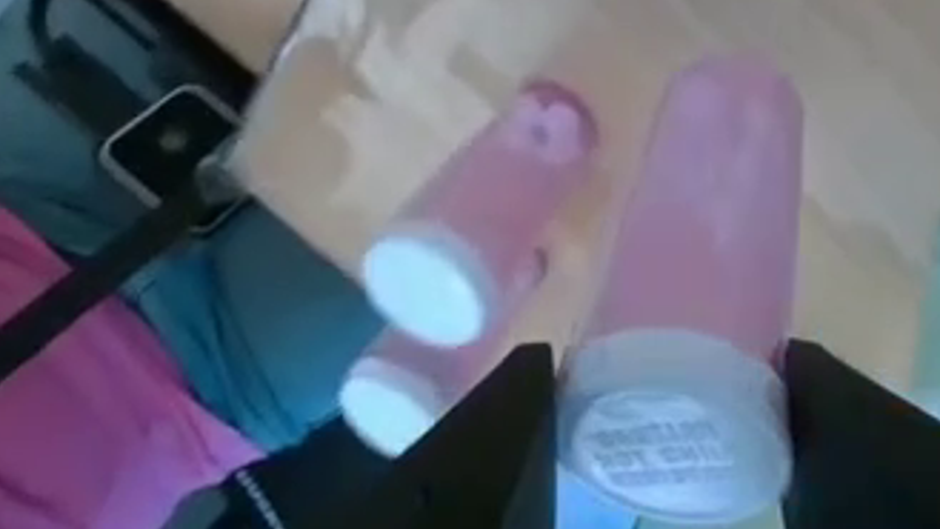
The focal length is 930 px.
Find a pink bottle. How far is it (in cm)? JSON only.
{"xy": [672, 438], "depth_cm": 10.1}
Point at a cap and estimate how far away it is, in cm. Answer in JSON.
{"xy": [427, 275], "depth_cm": 17.8}
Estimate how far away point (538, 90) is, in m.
0.22
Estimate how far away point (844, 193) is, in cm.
20.0
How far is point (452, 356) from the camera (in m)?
0.22
